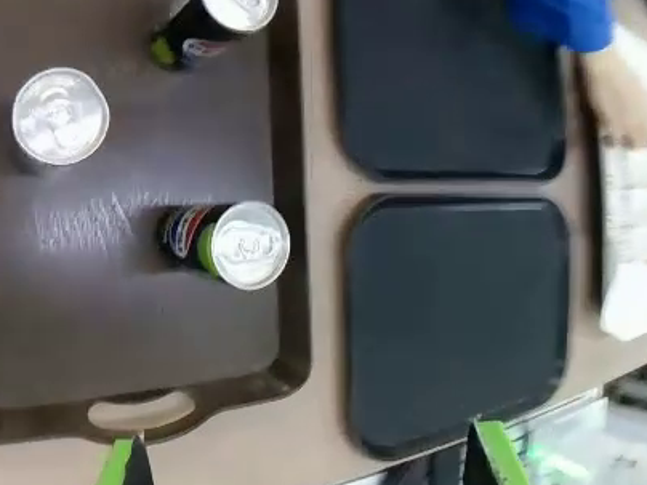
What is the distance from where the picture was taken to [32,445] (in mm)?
379

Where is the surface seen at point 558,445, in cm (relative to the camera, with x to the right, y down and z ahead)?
(44.1, 37.0, 97.0)

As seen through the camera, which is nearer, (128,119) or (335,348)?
(128,119)

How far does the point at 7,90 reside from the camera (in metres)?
0.36

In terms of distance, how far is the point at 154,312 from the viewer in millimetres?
429

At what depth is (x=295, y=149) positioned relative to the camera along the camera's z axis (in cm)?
47.1

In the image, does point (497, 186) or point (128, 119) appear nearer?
point (128, 119)

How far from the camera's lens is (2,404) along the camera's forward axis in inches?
14.45

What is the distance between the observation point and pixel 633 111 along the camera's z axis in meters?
0.62

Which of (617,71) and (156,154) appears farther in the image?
(617,71)

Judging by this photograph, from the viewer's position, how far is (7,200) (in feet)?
1.20

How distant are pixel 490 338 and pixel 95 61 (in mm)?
498

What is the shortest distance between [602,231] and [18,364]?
0.73 meters

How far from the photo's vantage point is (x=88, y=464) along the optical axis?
1.319 ft

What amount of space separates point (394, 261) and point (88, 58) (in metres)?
0.33

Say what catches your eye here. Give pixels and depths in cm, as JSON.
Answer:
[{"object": "long brown plastic tray", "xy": [117, 336], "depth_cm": 41.3}]

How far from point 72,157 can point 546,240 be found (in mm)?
574

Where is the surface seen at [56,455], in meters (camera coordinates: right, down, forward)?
(-0.204, 0.161, 0.389)
